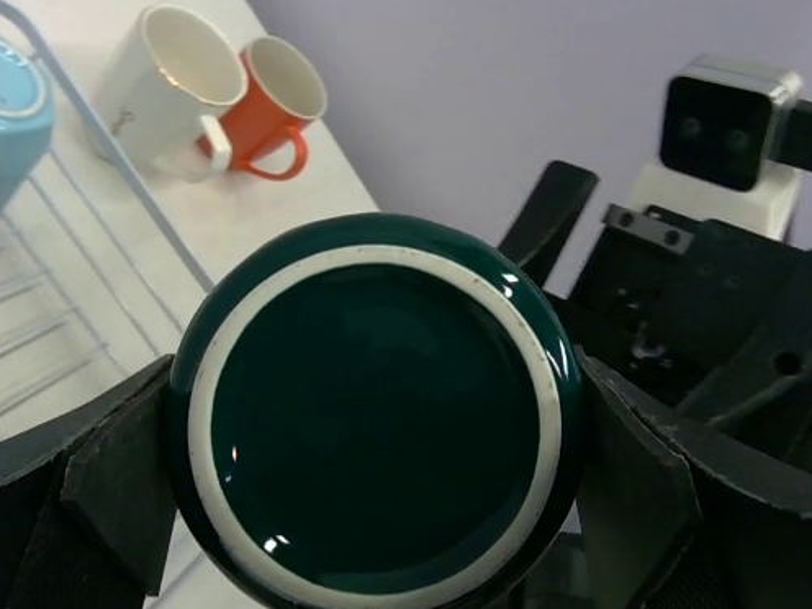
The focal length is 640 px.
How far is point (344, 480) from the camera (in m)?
0.120
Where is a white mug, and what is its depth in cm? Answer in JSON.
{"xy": [167, 105], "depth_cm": 43.6}
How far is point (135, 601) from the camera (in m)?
0.110
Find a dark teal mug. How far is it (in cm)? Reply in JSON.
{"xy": [375, 393], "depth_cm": 12.0}
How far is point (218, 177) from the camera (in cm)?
57.1
